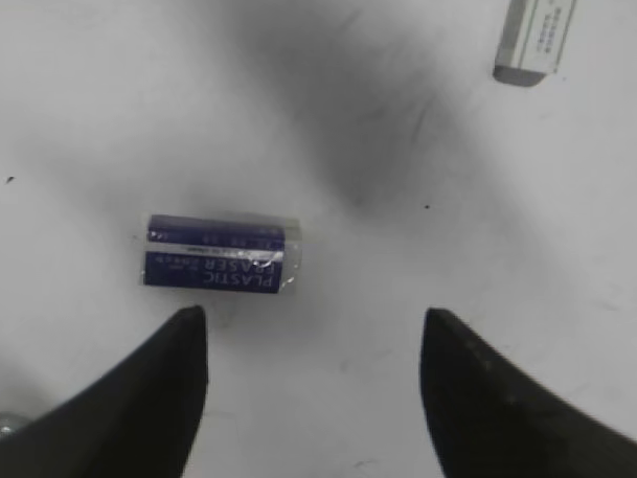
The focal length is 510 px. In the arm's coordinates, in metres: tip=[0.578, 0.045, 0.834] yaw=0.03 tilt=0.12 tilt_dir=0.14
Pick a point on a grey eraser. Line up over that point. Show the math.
Grey eraser: pixel (538, 28)
Spot straight below the gripper: (291, 246)
Offset right in the picture ≈ 0.074 m
Offset up in the picture ≈ 0.068 m
Picture right, in the arm's axes = (cos(yaw), sin(yaw)) = (cos(0.03), sin(0.03)) = (1.000, 0.030)
Picture up, in the arm's axes = (-sin(yaw), cos(yaw)) = (-0.030, 1.000)
Move = offset right × picture right + offset up × picture up = 0.074 × (1.000, 0.030) + 0.068 × (-0.030, 1.000) = (0.072, 0.070) m
Target = tip + move = (0.578, 0.045) + (0.072, 0.070) = (0.650, 0.115) m
Length of the move = √(0.072² + 0.070²) = 0.100 m
Lined up already (within 0.02 m)? 0.100 ≥ 0.02, so no
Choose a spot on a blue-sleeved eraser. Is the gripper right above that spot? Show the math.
Blue-sleeved eraser: pixel (217, 254)
Spot straight below the gripper: (291, 246)
Offset right in the picture ≈ -0.024 m
Offset up in the picture ≈ 0.001 m
Picture right, in the arm's axes = (cos(yaw), sin(yaw)) = (cos(0.03), sin(0.03)) = (1.000, 0.030)
Picture up, in the arm's axes = (-sin(yaw), cos(yaw)) = (-0.030, 1.000)
Move = offset right × picture right + offset up × picture up = -0.024 × (1.000, 0.030) + 0.001 × (-0.030, 1.000) = (-0.024, 0.000) m
Target = tip + move = (0.578, 0.045) + (-0.024, 0.000) = (0.554, 0.045) m
Length of the move = √((-0.024)² + 0.000²) = 0.024 m
Lined up (within 0.02 m)? 0.024 ≥ 0.02, so no
